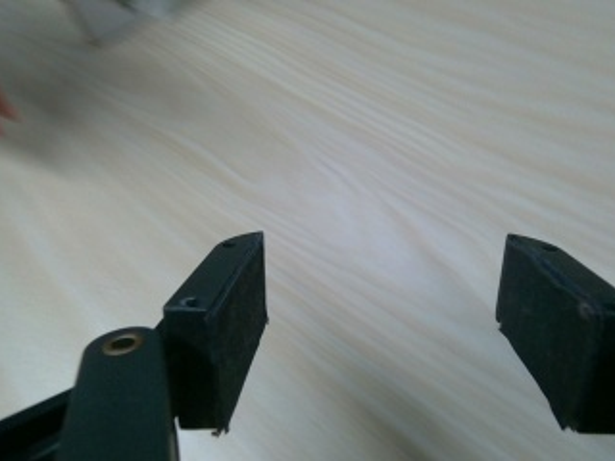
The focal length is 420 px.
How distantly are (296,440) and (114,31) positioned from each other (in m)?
0.310

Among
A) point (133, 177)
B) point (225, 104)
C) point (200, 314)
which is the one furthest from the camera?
point (225, 104)

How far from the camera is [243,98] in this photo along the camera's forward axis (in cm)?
24.7

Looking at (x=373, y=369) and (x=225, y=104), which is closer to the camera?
(x=373, y=369)

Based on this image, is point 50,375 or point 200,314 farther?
point 50,375

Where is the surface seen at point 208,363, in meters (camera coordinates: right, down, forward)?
(-0.016, 0.022, 0.070)

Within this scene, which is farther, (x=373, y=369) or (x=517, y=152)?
(x=517, y=152)

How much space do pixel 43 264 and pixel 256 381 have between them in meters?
0.120

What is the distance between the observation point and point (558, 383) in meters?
0.073

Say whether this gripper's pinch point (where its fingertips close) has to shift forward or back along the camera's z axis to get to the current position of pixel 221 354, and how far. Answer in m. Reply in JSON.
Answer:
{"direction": "back", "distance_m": 0.039}

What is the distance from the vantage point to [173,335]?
70 mm

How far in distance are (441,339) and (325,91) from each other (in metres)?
0.155

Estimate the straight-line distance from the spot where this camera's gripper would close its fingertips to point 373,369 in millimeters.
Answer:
56

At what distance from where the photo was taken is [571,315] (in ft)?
0.228

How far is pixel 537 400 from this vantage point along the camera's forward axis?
0.430 ft

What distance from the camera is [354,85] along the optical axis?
0.238 metres

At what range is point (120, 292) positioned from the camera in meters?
0.184

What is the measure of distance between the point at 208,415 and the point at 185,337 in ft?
0.049

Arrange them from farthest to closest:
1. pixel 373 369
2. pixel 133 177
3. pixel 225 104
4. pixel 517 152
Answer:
1. pixel 225 104
2. pixel 133 177
3. pixel 517 152
4. pixel 373 369

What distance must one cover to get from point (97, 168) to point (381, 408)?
0.191m

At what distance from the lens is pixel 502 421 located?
0.130 meters

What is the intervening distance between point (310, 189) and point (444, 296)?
0.080 m

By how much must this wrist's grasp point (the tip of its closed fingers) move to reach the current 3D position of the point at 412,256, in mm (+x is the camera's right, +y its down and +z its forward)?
(25, 4, 59)

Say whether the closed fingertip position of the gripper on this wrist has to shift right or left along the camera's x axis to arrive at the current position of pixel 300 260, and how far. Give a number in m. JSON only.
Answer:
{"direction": "left", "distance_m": 0.021}

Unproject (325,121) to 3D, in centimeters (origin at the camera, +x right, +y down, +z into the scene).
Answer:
(1.0, -5.8, 22.4)

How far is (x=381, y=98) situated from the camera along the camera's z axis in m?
0.228

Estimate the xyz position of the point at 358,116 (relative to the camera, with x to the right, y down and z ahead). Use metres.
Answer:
(0.028, -0.061, 0.223)
